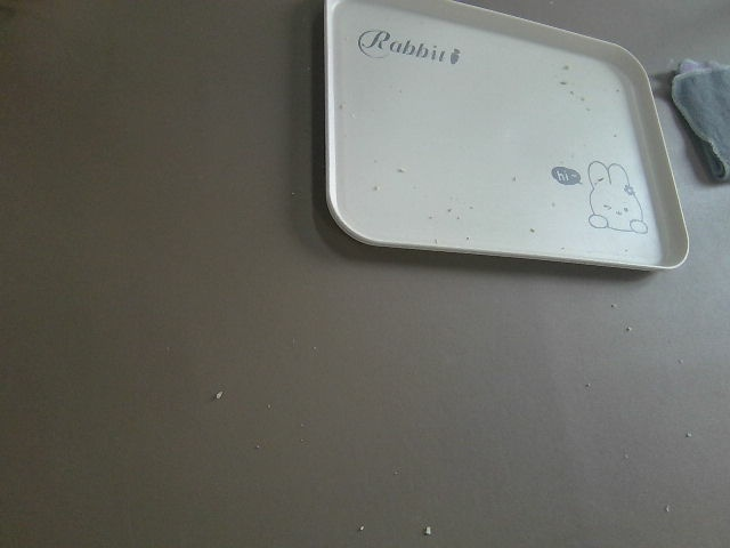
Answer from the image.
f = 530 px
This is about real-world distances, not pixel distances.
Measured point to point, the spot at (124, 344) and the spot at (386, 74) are 27 centimetres apart.
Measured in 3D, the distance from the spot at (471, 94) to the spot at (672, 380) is 27 centimetres.
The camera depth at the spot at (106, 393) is 28 centimetres.
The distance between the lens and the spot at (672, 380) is 40 centimetres.
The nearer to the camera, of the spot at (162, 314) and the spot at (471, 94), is the spot at (162, 314).
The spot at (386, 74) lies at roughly 40 centimetres from the camera.
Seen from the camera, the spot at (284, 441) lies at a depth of 30 centimetres.
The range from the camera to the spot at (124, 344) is 29 centimetres.
